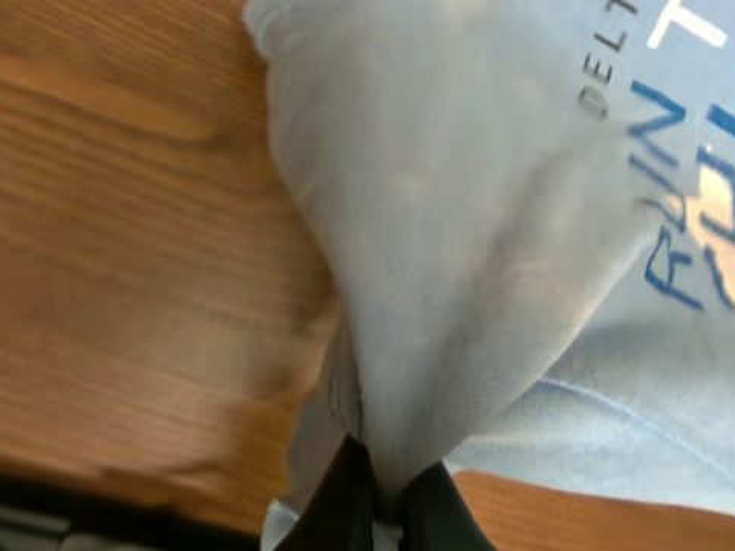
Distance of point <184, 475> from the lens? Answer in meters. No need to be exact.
0.27 meters
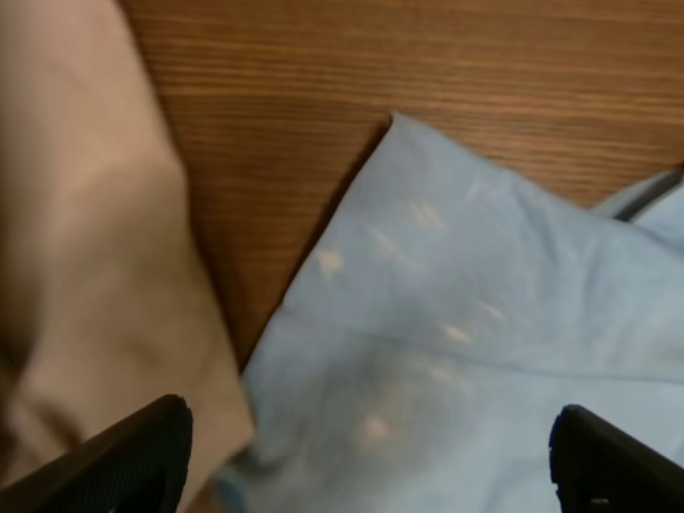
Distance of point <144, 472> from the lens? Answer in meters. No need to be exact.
0.08 meters
